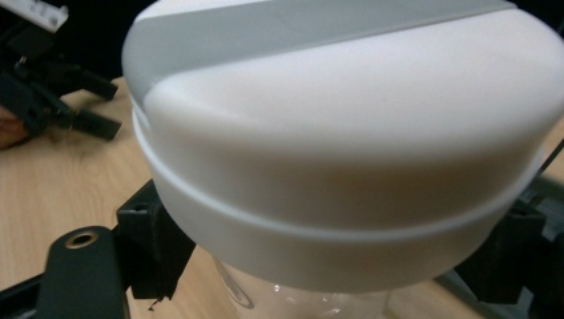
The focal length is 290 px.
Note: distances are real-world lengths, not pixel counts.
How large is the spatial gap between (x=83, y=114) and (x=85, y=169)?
54mm

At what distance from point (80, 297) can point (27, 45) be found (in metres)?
0.328

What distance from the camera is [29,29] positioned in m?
0.265

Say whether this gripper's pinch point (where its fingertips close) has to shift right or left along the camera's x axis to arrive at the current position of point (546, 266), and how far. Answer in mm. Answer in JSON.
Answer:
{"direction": "right", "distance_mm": 50}

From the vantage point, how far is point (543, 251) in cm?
6.5

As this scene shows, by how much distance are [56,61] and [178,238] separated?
35.1 cm

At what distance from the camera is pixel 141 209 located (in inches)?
2.70

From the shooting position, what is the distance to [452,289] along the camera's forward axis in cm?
17.8

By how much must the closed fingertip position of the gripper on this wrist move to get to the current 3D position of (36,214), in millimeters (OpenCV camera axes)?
(-214, 40, 129)

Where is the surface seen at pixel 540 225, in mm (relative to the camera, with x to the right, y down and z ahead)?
(58, 15, 65)

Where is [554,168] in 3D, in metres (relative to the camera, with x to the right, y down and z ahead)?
(0.242, 0.008, 0.255)

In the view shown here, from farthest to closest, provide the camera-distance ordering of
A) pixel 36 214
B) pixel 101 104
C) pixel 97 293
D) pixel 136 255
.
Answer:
1. pixel 101 104
2. pixel 36 214
3. pixel 136 255
4. pixel 97 293

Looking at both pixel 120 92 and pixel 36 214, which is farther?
pixel 120 92

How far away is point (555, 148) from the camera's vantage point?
26.8cm

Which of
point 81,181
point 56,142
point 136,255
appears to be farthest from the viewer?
point 56,142

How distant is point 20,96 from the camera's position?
0.829 ft

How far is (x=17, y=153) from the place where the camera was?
30.3 centimetres

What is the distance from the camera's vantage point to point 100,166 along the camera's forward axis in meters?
0.282

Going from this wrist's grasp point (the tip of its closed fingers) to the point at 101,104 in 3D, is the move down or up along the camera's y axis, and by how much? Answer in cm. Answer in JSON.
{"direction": "up", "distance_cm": 7.9}

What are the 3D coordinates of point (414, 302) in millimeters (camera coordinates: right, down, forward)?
(82, 89, 178)

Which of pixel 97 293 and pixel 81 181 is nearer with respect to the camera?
pixel 97 293

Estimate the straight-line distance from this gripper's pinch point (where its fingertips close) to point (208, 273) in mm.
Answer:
125

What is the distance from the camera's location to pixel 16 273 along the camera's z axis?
20.3 cm

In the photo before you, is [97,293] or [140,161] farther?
[140,161]

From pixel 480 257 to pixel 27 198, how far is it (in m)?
0.331

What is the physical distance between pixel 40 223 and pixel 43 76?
0.163 meters

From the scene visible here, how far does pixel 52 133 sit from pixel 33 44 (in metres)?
0.101
